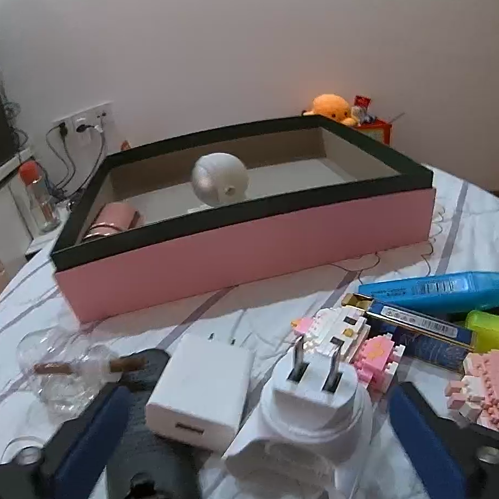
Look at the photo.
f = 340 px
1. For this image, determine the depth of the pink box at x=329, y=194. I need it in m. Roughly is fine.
~0.21 m
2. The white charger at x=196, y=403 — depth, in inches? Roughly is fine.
~5 in
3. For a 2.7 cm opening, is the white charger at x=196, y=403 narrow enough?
nope
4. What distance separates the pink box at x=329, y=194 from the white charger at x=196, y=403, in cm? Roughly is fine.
~15 cm
